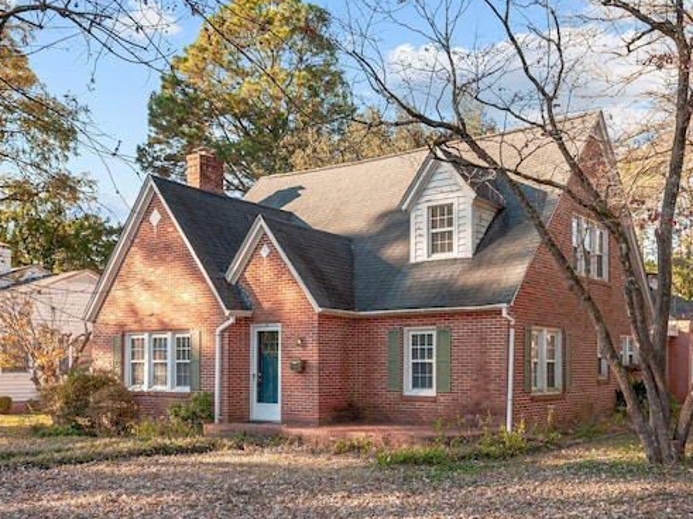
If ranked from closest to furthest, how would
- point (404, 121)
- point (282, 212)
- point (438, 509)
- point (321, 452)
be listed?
point (438, 509)
point (404, 121)
point (321, 452)
point (282, 212)

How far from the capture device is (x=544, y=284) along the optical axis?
681 inches

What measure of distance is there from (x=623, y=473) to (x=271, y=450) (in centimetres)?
660

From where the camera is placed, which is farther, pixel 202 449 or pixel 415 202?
pixel 415 202

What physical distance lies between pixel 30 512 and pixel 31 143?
4.30 meters

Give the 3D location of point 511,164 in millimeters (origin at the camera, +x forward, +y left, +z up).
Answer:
(19011, -4084, 2357)

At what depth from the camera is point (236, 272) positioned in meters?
18.2

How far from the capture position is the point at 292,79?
34.7 metres

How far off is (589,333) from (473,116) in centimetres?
1766

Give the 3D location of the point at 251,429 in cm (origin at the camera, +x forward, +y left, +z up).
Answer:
(1624, 197, -355)

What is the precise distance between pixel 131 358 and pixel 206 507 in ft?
36.8

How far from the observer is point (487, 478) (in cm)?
1126

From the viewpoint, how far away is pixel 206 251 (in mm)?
18520

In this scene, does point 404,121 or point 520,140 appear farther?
point 520,140

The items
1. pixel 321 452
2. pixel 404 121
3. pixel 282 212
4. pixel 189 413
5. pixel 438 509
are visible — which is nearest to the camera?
pixel 438 509

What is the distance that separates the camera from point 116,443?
50.3 ft

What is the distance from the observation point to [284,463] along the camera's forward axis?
43.2 ft

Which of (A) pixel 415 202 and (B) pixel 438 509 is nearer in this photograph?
(B) pixel 438 509

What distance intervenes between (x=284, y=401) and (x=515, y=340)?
17.1 feet

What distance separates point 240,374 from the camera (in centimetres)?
1778

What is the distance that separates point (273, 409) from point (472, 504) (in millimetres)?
8700

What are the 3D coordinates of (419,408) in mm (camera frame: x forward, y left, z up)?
(16804, -1601, -3243)

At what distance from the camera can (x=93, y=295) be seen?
20.5 meters
